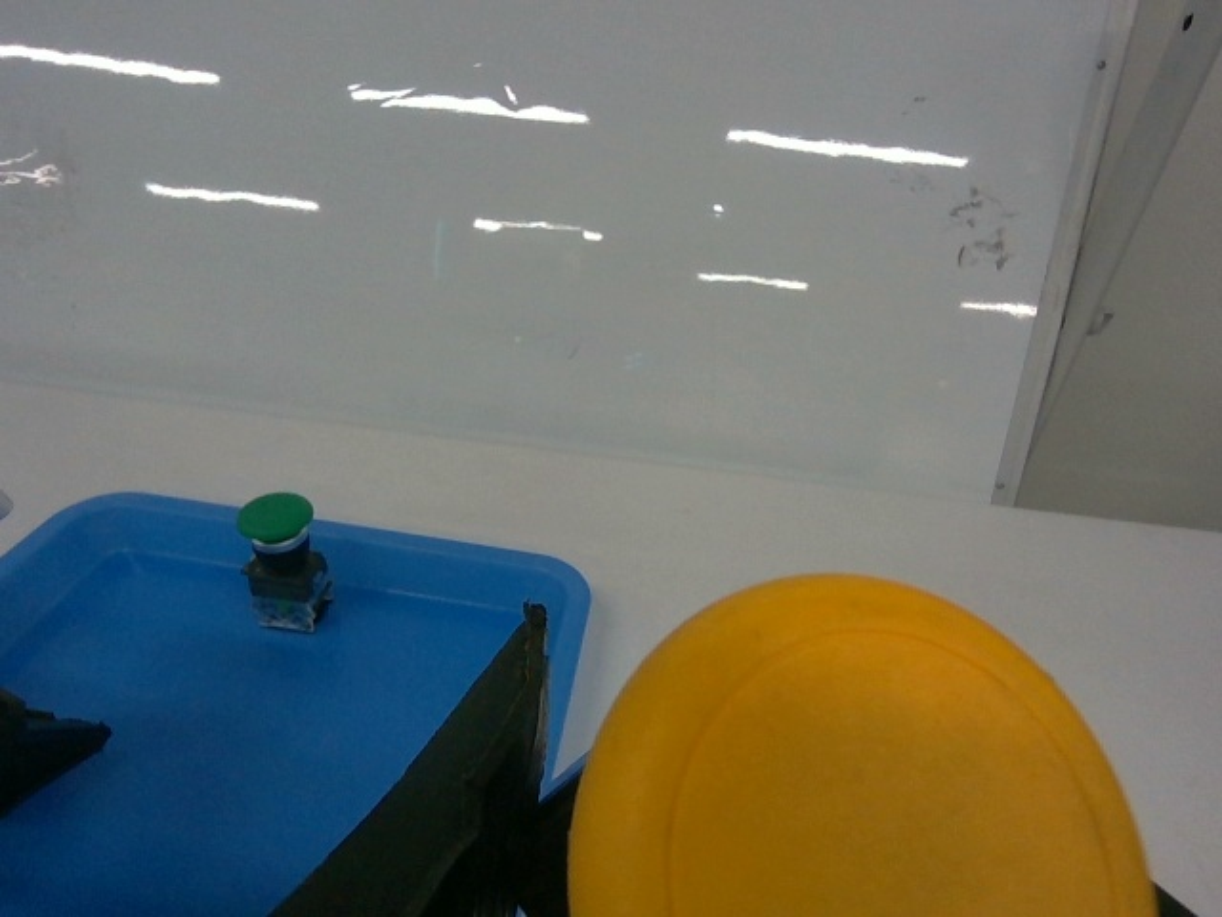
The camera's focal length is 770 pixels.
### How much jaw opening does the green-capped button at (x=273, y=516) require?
Approx. 0.038 m

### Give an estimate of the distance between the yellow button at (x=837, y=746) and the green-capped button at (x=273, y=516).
Approx. 0.395 m

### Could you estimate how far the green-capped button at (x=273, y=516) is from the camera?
Approx. 0.404 m

